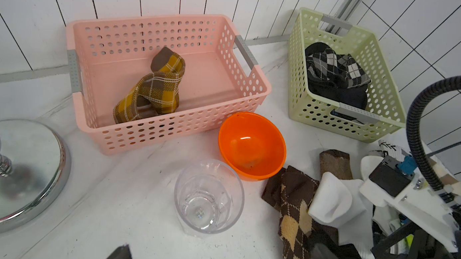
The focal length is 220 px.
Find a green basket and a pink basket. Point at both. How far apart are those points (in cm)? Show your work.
Green basket: pixel (383, 119), depth ≈ 40.4 cm
Pink basket: pixel (112, 47), depth ≈ 42.1 cm
Difference in the image plane ≈ 51.1 cm
Depth difference = 42.1 - 40.4 = 1.7 cm
Straight-line distance = √(difference in the image plane² + depth difference²) = √(51.1² + 1.7²) = 51.1 cm
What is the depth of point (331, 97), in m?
0.468
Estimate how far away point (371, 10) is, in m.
0.622
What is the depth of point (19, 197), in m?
0.273
